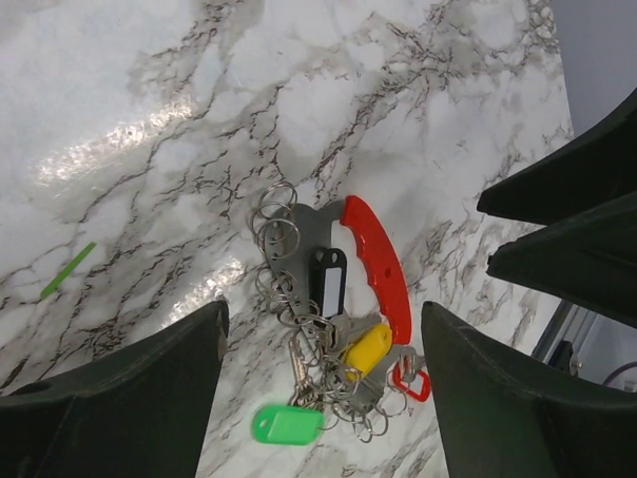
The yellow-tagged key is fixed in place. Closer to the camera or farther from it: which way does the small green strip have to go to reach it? Farther.
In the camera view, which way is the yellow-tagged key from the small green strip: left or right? Right.
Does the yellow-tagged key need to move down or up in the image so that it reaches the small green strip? Up.
